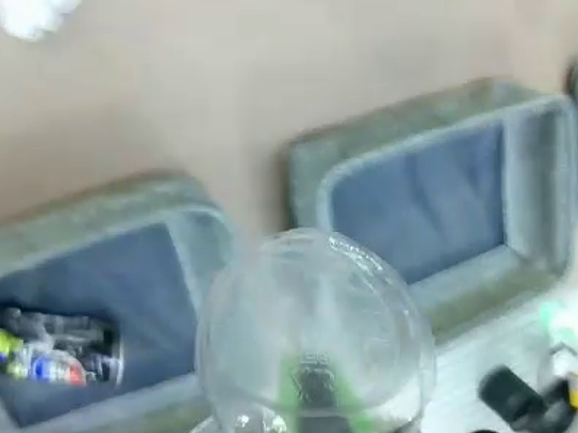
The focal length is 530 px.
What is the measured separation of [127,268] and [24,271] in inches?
3.51

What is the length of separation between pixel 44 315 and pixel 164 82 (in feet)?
0.728

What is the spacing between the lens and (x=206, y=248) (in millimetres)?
442

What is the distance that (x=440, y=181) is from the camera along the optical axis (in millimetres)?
516

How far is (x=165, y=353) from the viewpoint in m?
0.469

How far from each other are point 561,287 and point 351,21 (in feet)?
1.183

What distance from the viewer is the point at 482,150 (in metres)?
0.523

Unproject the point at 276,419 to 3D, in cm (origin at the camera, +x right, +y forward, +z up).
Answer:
(-0.2, 9.8, -4.0)

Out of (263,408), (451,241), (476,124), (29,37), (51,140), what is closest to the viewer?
(263,408)

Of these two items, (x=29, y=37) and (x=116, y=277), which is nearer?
(x=29, y=37)

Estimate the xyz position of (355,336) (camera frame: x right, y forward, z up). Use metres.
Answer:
(0.014, 0.108, -0.025)

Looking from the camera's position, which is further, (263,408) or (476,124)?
(476,124)

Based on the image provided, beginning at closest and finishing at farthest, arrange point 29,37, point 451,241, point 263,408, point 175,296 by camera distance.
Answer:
point 263,408
point 29,37
point 175,296
point 451,241

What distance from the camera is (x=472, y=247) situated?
22.06 inches

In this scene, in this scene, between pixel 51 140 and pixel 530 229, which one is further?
pixel 530 229

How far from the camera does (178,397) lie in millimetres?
485

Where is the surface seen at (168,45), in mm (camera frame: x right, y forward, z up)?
(-94, 395, 135)

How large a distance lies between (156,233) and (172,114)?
0.328 feet

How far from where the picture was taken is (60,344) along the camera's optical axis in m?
0.402

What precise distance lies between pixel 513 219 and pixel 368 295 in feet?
1.662

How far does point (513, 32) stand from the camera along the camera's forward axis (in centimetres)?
49.9

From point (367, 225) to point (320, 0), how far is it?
21.2 centimetres

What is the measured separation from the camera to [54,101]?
377 mm
